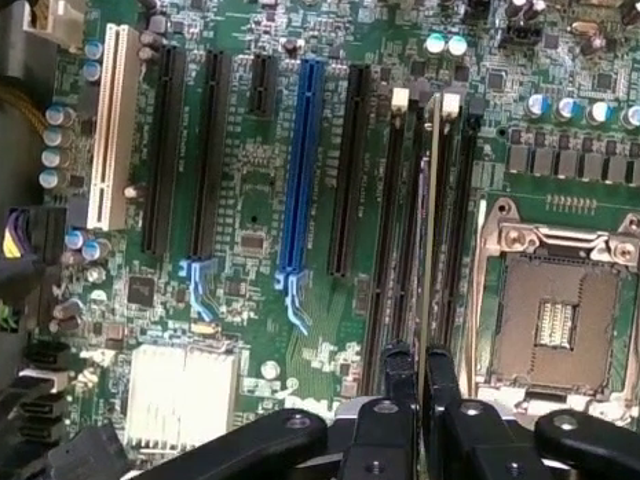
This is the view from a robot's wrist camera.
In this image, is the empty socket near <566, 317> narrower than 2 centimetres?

no

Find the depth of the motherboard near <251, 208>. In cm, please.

23.7 centimetres

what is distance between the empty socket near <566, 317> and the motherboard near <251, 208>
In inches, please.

5.7 inches

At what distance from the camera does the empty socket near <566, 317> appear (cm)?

23.2 centimetres

